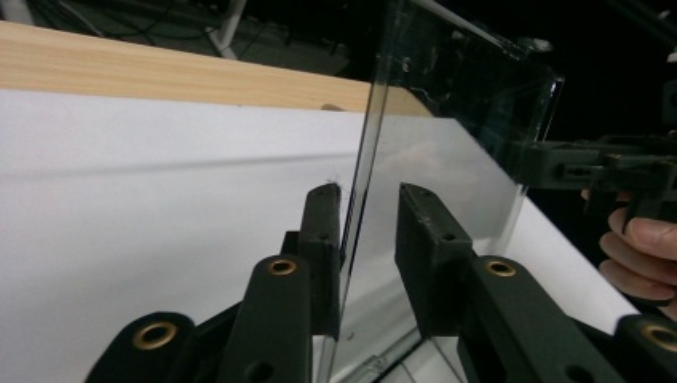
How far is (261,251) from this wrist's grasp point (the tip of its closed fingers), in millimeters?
102

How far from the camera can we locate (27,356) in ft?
0.381

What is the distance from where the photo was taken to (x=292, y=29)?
7.316 feet

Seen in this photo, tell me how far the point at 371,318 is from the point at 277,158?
161 mm

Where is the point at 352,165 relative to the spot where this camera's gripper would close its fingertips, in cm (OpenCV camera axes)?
(0.3, -2.9, 19.2)

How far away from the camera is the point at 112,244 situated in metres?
0.154

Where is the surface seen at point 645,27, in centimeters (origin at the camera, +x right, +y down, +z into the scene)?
(80.5, -42.5, 89.7)

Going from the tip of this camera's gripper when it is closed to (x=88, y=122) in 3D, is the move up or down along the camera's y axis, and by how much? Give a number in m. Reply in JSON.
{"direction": "up", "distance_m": 0.044}

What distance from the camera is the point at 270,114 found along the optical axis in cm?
28.9

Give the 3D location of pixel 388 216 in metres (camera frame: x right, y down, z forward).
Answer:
(0.022, 0.011, 0.145)

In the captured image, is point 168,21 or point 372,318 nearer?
point 372,318

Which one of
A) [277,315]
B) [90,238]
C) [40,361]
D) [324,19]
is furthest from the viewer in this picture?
[324,19]

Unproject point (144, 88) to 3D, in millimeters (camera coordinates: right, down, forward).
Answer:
(-146, -77, 260)

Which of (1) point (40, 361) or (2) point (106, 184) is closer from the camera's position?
(1) point (40, 361)

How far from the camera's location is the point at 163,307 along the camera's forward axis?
14.8 cm

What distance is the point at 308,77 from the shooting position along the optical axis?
42.6 cm

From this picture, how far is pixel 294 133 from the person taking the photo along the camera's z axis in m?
0.291

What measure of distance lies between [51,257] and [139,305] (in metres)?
0.039

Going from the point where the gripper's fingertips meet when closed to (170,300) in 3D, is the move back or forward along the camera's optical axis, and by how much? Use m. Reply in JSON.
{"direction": "forward", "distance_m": 0.039}

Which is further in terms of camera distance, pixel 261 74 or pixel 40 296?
pixel 261 74

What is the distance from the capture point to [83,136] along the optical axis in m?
0.181

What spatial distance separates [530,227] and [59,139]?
1.546 feet

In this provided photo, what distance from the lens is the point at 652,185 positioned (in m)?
0.182

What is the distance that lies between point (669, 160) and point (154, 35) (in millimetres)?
1715

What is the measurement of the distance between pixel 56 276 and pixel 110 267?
1.8 cm

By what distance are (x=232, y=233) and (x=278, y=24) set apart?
2252mm

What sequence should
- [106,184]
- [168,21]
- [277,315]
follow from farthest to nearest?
[168,21]
[106,184]
[277,315]
